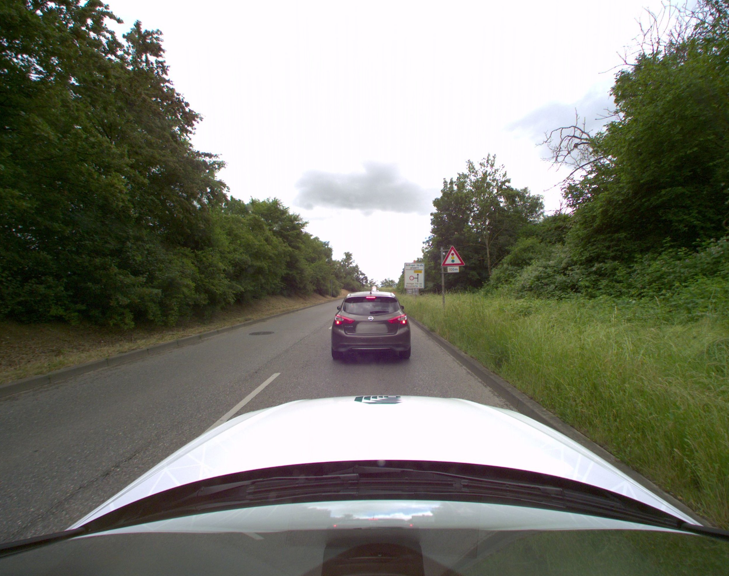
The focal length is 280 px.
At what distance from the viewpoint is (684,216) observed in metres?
9.49

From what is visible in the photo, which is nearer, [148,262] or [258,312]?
[148,262]

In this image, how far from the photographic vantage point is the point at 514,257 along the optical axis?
21.7 metres

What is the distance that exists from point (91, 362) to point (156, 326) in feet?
13.7

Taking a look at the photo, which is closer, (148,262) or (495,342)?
(495,342)

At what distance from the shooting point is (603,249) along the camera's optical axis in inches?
472

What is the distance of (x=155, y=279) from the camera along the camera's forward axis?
10218mm

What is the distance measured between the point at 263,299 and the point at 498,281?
17.7 meters

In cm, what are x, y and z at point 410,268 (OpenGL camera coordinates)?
(368, 150, -2217)

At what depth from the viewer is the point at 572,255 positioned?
13095 mm

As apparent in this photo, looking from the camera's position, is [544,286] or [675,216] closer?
[675,216]

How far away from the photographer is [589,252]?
12.4 metres

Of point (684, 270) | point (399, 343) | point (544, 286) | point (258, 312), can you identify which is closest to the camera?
point (399, 343)

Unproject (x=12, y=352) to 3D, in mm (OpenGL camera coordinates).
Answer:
(-7042, -1278, -5889)

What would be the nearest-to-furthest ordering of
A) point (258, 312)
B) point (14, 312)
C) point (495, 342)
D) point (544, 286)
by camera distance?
point (495, 342) < point (14, 312) < point (544, 286) < point (258, 312)

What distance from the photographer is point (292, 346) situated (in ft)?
25.7

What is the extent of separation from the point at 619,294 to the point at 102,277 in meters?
17.4

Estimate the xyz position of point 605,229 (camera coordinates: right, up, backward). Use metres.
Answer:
(11.04, 2.62, -12.56)

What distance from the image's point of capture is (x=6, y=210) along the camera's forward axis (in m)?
5.36

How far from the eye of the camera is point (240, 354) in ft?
22.7

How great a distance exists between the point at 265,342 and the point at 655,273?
12.9m

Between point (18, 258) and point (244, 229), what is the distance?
1195 cm

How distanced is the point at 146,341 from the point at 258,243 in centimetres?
871
